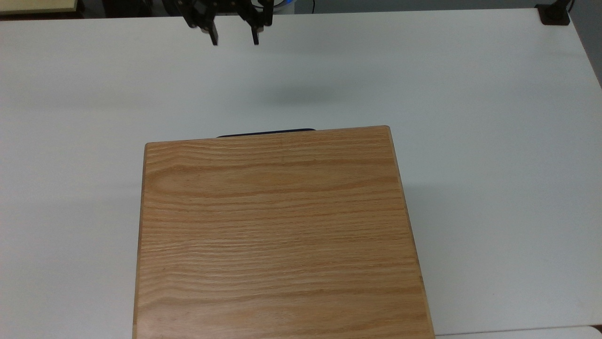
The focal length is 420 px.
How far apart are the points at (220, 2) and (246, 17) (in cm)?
4.1
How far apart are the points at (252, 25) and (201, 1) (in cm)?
8.2
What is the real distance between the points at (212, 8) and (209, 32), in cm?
6.1
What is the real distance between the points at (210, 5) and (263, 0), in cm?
7.5
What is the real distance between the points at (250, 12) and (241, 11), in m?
0.023
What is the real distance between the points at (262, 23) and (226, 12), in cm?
5.6
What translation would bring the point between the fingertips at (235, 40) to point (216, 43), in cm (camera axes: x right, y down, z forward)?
-3.0, 0.7, -0.8
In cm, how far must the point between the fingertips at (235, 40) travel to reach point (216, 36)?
3.2
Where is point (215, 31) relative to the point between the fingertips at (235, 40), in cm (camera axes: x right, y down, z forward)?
-3.0, -1.0, -1.2
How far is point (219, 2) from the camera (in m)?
0.589
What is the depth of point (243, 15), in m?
0.606
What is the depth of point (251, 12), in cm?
61.7
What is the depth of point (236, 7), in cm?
58.9
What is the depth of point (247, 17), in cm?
60.9
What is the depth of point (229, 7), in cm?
60.0
